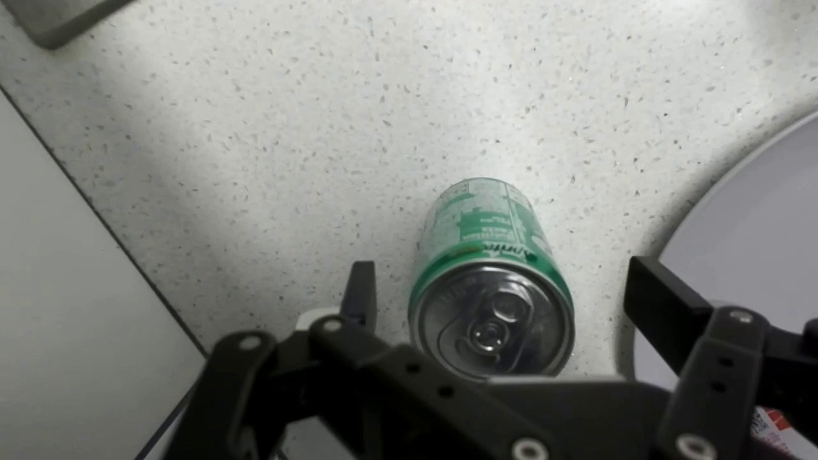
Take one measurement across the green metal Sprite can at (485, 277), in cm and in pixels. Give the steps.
Actual span ≈ 4.8 cm
Endpoints: (415, 282), (560, 273)
Span in pixels = √((560 − 415)² + (282 − 273)²) = 145 px
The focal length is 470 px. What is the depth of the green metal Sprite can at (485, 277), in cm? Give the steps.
Distance = focal length × actual span ÷ span in pixels = 470 × 4.8 ÷ 145 = 15.6 cm
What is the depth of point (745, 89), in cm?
21.4
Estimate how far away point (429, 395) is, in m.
0.08
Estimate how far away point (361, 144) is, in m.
0.24
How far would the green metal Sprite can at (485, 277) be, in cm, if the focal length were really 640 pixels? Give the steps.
Distance = focal length × actual span ÷ span in pixels = 640 × 4.8 ÷ 145 = 21.2 cm
